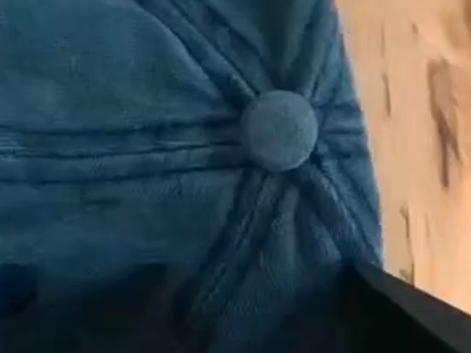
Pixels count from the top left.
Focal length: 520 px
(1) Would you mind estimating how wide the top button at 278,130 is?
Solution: Roughly 16 mm
